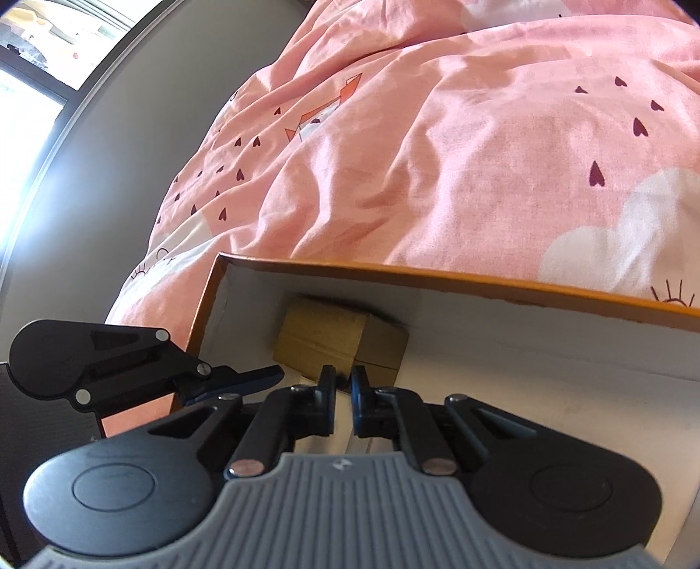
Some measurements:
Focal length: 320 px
The scene depth at the point at 215,99 is 114 cm.
The point at 129,168 and the point at 215,99 sit about 48 cm from each other.
Given the point at 192,34 and the point at 236,100, the farther one from the lens is the point at 192,34.
Of the point at 614,248 and the point at 451,232, the one nearer the lens is the point at 614,248.
Relative to the camera, the point at 129,168 sits at a depth of 97 cm.
